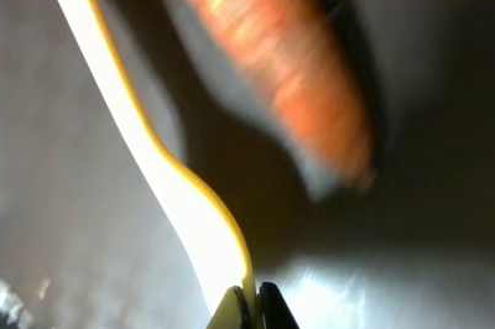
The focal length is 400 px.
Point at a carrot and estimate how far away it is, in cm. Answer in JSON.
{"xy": [300, 48], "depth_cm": 9.2}
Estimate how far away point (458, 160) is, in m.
0.085
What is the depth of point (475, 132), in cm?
8.2
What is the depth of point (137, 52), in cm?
10.9
